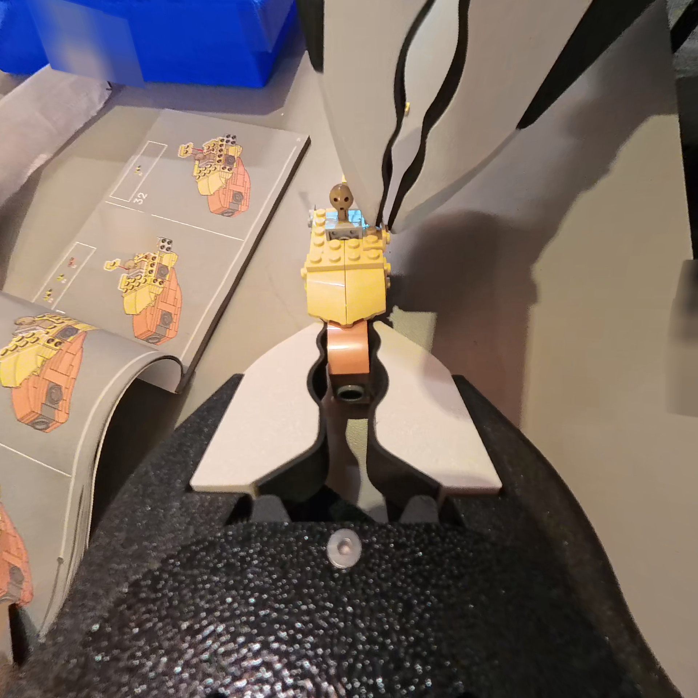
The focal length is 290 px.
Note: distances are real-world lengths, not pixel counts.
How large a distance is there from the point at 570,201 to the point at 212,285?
223 mm

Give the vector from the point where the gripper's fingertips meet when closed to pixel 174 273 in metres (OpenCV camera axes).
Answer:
(-0.110, -0.037, 0.043)

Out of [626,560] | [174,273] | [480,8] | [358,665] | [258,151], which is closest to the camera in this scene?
[358,665]

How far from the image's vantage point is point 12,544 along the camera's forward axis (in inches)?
5.39

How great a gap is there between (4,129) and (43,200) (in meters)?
0.05

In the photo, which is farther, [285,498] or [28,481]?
[28,481]

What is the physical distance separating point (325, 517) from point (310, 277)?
112mm

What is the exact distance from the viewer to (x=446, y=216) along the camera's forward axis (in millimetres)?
183

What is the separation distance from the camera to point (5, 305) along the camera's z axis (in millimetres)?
156

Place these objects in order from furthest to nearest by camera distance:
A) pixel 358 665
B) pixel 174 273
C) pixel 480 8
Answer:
pixel 174 273 > pixel 480 8 > pixel 358 665

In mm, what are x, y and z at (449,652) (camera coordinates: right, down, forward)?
(13, 40, 39)

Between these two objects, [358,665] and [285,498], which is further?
[285,498]

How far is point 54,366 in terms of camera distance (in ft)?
0.44

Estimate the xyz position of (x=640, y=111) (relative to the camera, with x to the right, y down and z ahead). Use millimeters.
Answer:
(190, -155, 191)

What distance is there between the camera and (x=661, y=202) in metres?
0.17

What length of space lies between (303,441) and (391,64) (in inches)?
4.06

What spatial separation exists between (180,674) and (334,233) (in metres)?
0.13

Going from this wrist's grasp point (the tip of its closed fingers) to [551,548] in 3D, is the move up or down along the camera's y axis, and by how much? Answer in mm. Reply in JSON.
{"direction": "down", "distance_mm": 47}

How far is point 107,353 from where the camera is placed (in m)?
0.14

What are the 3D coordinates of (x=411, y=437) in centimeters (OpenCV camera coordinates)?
(1.6, 2.2, 7.3)

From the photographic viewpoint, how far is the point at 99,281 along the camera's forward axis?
7.41 inches

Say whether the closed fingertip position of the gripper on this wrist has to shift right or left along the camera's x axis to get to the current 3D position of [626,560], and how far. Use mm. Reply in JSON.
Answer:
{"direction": "right", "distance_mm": 118}

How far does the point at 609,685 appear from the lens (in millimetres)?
37

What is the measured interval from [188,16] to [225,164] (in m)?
0.09

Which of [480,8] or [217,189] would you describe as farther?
[217,189]

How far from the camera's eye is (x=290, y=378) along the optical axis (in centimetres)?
9.1

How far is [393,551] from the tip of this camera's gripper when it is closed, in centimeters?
10.4
